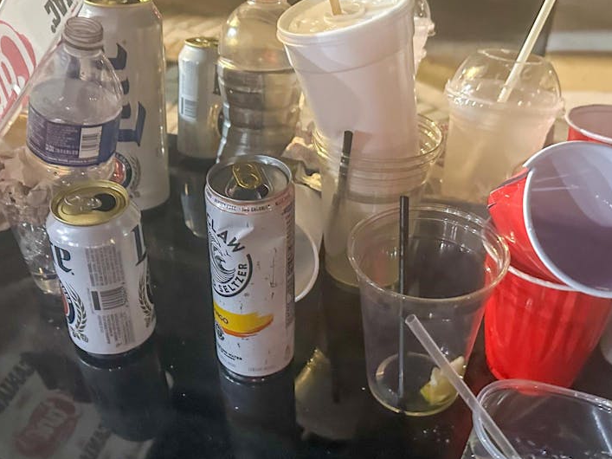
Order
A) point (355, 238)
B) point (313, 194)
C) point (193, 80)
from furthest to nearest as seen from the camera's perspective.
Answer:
1. point (193, 80)
2. point (313, 194)
3. point (355, 238)

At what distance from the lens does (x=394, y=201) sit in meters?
0.67

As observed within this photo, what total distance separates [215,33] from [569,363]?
70.4 inches

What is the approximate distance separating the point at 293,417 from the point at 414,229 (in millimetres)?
203

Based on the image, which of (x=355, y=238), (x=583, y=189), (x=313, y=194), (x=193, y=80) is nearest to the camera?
(x=583, y=189)

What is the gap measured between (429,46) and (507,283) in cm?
191

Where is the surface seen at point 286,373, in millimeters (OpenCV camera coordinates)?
(-17, 127, 634)

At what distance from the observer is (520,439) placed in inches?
20.8

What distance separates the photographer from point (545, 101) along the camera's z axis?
0.76 metres

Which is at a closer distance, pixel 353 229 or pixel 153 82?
pixel 353 229

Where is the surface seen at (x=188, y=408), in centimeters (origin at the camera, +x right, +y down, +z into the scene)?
(-10, 15, 62)

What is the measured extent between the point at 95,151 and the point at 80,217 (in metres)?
0.09

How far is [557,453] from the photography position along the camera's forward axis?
52 cm

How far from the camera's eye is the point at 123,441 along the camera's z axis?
591 millimetres

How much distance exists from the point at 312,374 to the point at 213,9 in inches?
75.1

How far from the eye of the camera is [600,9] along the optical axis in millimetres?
2962

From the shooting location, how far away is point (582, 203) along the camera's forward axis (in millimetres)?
524

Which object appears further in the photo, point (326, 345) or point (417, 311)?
point (326, 345)

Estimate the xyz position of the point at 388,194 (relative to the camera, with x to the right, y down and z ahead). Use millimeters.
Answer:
(76, -32, 670)

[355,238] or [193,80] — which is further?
[193,80]

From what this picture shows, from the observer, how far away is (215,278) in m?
0.57

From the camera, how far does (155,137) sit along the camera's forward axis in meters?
0.81

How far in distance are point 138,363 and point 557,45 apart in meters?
2.51
